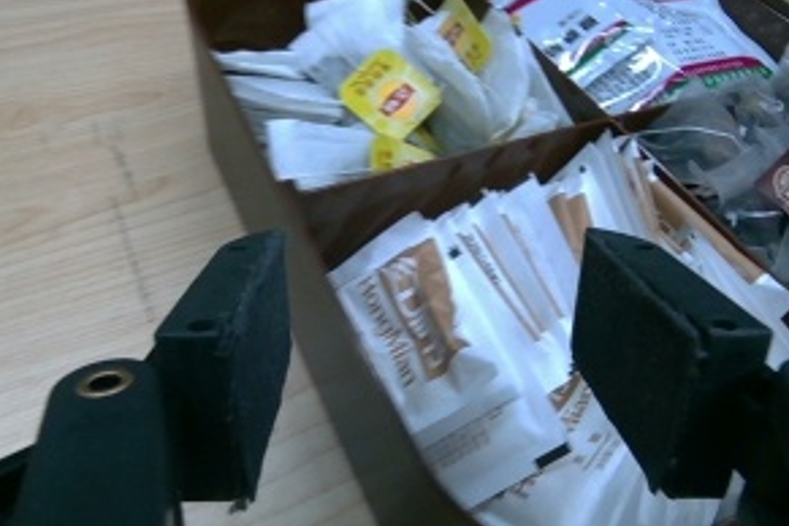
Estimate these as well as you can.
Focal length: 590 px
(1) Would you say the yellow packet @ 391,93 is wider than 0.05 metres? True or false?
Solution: false
